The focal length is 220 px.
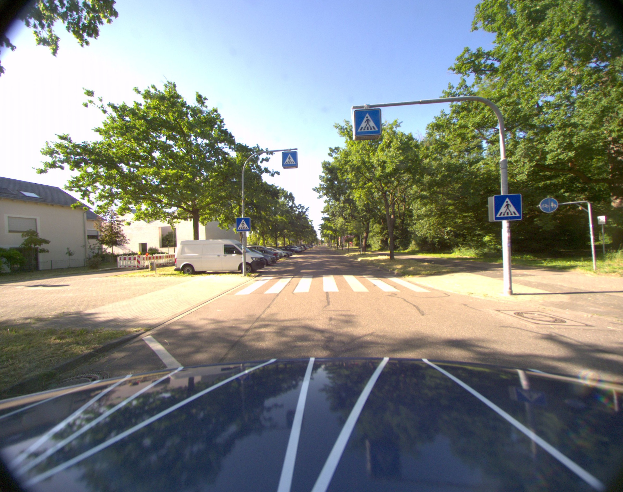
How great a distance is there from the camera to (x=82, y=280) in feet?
40.7

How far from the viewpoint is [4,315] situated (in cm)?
610

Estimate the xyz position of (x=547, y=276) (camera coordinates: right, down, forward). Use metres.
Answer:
(9.76, 1.17, 9.10)

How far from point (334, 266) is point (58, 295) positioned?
47.2 ft

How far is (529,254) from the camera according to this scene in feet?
53.2

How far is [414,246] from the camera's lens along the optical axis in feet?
103

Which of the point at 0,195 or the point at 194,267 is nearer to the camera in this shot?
the point at 194,267

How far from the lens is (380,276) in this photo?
11555mm

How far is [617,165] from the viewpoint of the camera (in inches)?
533

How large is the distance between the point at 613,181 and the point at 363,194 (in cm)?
1557

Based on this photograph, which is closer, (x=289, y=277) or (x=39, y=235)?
(x=289, y=277)

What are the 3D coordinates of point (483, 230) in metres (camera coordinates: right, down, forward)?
(12.89, -1.35, 16.48)

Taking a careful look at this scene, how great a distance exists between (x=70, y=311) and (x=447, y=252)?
98.0 ft

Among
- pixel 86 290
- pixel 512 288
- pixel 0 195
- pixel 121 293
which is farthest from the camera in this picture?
pixel 0 195

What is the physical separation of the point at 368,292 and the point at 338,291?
1.02 m

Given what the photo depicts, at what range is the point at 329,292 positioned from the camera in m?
7.62

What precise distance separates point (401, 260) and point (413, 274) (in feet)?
25.4

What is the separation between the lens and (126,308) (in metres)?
6.49

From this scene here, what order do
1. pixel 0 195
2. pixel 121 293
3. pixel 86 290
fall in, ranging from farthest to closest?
pixel 0 195, pixel 86 290, pixel 121 293

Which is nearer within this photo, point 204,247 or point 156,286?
point 156,286

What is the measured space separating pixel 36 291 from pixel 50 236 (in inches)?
806

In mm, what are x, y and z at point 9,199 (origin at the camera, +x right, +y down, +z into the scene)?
(-27957, -4475, 20165)

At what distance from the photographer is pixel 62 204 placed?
2370cm
